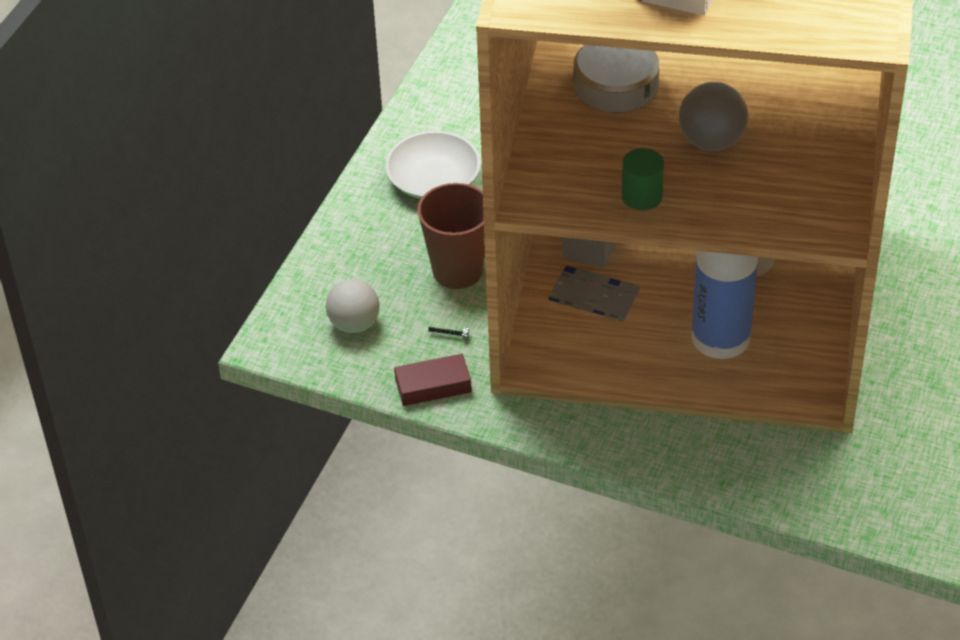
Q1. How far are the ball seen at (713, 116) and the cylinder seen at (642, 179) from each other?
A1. 0.10m

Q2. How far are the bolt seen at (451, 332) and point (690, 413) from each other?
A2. 0.27m

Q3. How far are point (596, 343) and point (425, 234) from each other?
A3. 0.21m

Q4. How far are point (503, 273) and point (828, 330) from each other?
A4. 0.36m

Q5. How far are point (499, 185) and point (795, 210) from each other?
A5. 0.28m

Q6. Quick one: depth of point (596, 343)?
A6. 2.27m

